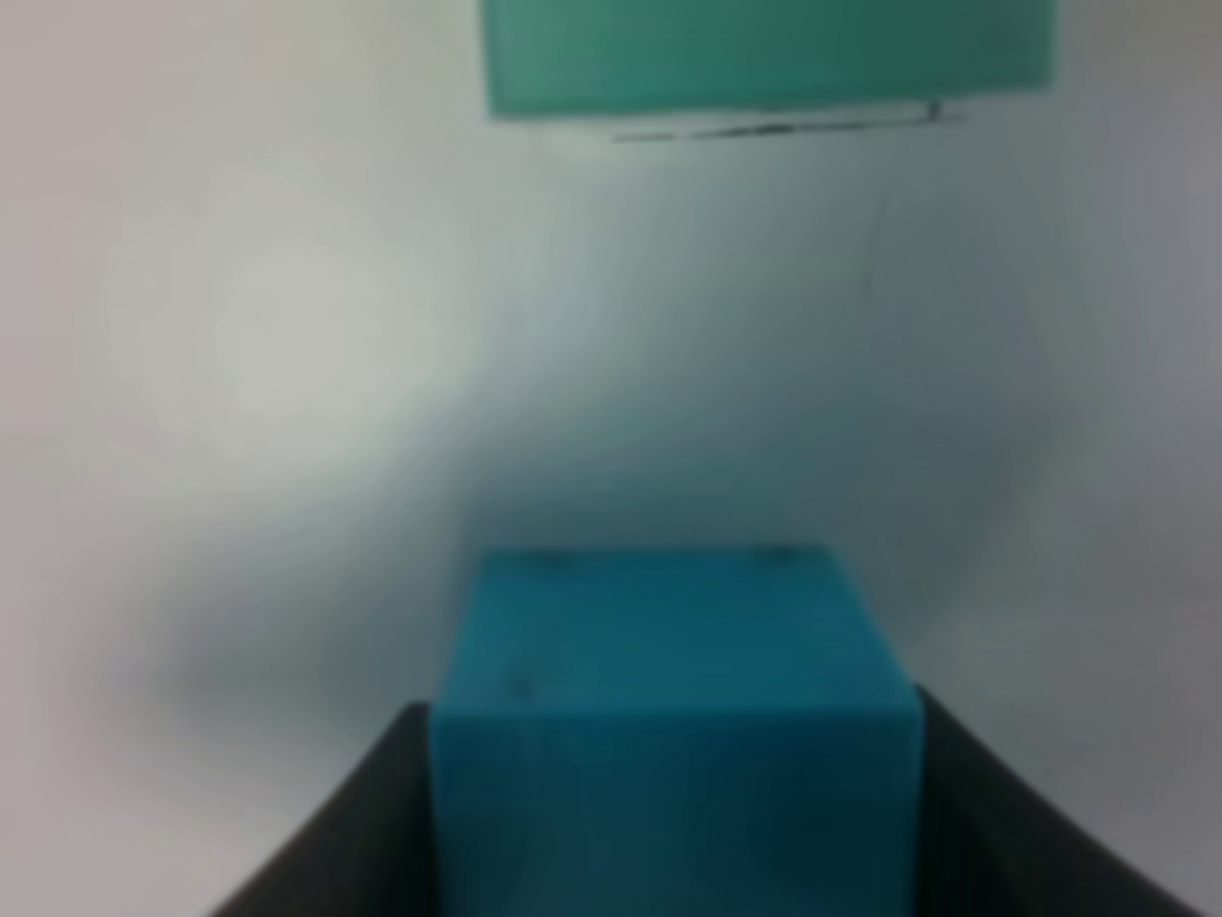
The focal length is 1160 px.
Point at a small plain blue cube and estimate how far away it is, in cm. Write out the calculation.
Pixel: (676, 734)
Opposite edges: (432, 733), (921, 733)
Span in the image = 921 - 432 = 489 px
Real span ~ 4.3 cm
Depth = focal length * real span / span in the image = 1160 * 4.3 / 489 = 10.2 cm
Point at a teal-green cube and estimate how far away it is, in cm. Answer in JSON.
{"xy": [562, 56], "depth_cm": 11.2}
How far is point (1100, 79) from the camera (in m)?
0.118
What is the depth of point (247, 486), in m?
0.125
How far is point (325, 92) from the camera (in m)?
0.117
